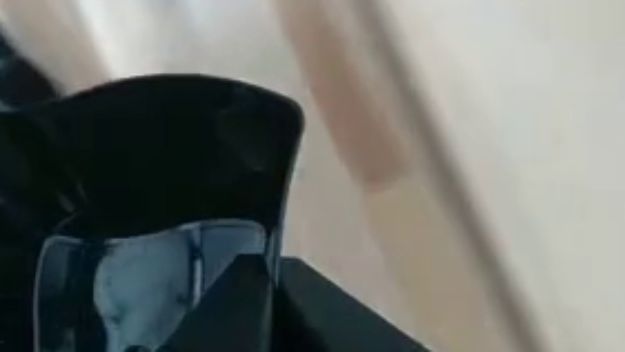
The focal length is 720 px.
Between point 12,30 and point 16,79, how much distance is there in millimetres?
45

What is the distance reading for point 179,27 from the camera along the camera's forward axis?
35.6 centimetres

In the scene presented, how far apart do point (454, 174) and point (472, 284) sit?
16.7 cm

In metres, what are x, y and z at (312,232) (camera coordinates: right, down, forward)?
(-0.002, 0.027, 0.347)

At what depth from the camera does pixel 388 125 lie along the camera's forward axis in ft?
1.226

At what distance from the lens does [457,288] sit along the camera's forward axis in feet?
1.177

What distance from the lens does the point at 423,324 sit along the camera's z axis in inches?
13.74

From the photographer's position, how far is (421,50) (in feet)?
0.696

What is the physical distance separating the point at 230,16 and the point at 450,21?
173mm

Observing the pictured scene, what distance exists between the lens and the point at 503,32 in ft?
0.727

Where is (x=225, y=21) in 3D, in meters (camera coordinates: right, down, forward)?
(-0.045, -0.079, 0.365)

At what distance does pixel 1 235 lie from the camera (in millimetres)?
121

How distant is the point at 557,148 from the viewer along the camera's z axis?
21.6 cm

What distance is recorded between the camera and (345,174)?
0.360 metres

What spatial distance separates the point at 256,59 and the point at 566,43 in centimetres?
17.3

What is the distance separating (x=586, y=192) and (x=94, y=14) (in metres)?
0.241

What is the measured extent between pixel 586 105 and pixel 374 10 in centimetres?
6.7

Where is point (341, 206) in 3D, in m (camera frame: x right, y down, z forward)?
(0.012, 0.014, 0.354)
